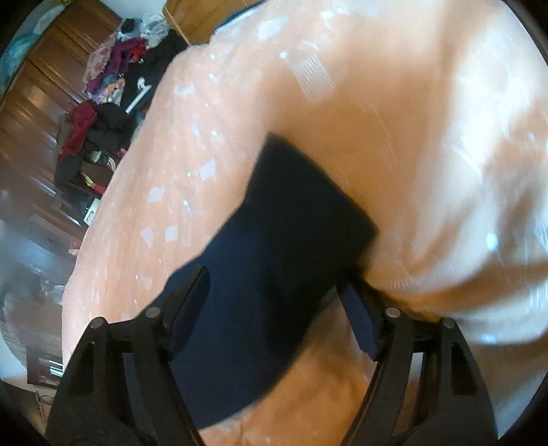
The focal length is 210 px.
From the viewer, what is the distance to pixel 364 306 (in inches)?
2.93

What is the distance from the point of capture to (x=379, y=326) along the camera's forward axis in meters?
0.064

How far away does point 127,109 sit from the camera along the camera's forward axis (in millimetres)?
896

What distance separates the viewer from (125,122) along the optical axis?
942 mm

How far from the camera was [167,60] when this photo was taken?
2.533 feet

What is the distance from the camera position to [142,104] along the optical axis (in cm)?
87.9

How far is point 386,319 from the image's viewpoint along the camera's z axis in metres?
0.066
